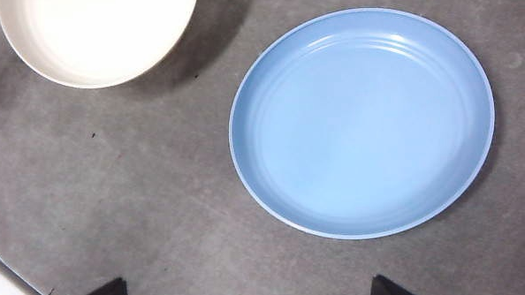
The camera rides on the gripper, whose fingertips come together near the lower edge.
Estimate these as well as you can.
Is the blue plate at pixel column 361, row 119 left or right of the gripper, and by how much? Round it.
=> 9 centimeters to the right
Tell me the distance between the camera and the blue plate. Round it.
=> roughly 33 centimeters
